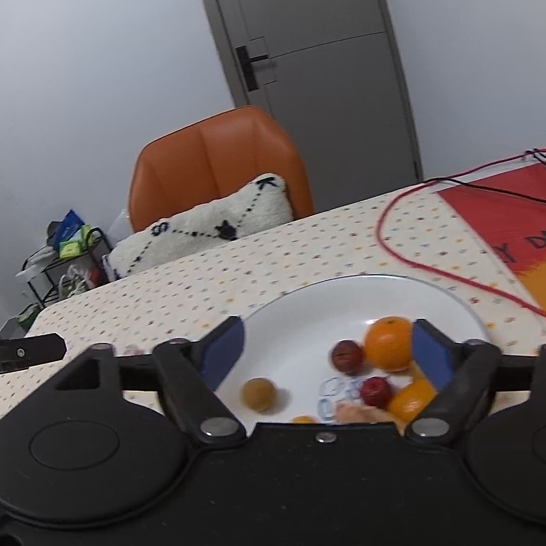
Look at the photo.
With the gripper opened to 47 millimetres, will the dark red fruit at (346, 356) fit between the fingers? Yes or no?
Yes.
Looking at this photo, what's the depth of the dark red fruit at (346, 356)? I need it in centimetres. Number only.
25.1
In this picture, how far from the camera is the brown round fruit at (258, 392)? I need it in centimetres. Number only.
23.8
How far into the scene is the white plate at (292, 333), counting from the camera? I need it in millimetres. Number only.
297
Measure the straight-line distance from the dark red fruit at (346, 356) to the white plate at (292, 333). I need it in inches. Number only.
2.5
